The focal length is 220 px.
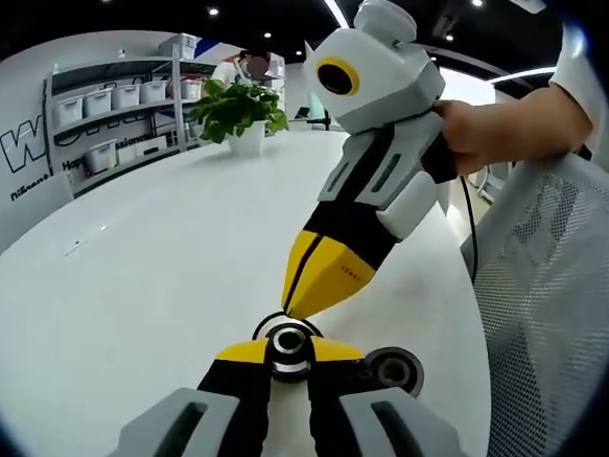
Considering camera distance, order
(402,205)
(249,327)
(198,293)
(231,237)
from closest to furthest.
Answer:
(402,205) < (249,327) < (198,293) < (231,237)

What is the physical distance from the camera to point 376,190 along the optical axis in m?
0.107

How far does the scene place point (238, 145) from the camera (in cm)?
74.3

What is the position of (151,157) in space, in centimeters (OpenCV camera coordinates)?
(-153.7, -74.3, 176.9)

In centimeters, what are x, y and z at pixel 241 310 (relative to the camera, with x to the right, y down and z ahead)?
(-5.1, 6.6, 16.6)

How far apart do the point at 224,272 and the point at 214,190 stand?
0.270 m

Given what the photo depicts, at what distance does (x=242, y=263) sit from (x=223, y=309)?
0.063 meters

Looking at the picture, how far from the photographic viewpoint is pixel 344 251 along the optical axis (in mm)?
97

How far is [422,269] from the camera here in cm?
20.8

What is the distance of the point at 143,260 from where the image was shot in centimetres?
21.7

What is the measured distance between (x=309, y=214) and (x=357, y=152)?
7.02 inches

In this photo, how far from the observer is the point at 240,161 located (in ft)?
2.187

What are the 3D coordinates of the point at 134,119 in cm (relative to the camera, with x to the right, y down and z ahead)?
(-203.4, -134.9, 182.9)

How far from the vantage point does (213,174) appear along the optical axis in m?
0.546

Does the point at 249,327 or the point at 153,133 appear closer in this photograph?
the point at 249,327

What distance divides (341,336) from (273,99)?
777mm

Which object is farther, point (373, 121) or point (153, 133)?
point (153, 133)

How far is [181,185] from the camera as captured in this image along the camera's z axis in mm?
480

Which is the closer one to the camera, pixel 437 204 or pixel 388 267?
pixel 388 267

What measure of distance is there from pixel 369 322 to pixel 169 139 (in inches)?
116.28

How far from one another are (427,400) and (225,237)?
26.7cm

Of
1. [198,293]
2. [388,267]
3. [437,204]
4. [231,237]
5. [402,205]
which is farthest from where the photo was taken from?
[437,204]

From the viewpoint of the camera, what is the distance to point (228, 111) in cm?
64.1
